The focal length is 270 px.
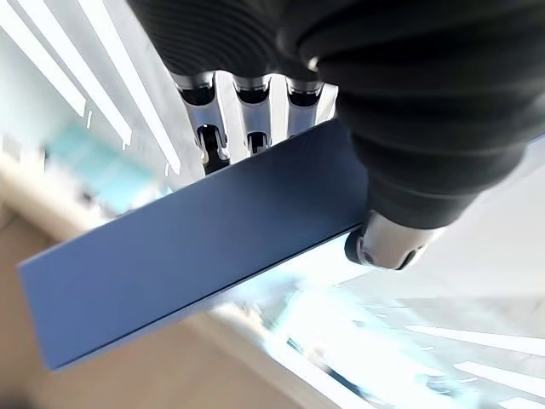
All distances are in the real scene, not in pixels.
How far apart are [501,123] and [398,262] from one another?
0.06 metres

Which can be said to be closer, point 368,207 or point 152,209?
point 368,207

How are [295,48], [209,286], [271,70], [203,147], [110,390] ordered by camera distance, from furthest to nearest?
[110,390] → [203,147] → [209,286] → [271,70] → [295,48]

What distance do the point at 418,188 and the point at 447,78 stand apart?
1.01 inches

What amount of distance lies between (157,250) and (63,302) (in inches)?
1.91

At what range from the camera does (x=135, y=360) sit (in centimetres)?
50.0

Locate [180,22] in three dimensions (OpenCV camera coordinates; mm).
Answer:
(-24, -49, 67)

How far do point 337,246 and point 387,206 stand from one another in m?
0.04

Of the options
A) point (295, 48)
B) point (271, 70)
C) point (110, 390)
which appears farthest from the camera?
point (110, 390)

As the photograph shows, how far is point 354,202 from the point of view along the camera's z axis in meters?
0.11

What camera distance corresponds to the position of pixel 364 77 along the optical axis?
5.1 cm

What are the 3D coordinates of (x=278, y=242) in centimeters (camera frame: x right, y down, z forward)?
(0.0, 0.9, 10.7)

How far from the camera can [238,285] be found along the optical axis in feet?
0.35

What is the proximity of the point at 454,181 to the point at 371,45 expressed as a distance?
0.03 m

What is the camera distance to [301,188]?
0.11 metres

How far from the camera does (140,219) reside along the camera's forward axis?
12.1 cm

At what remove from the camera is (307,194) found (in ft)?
0.35

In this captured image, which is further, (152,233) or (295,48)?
(152,233)

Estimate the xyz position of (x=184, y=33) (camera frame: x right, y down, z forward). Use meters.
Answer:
(-0.025, -0.049, 0.071)

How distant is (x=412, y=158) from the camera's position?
2.35 inches

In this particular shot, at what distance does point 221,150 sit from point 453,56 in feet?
0.39

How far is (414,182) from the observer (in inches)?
2.50
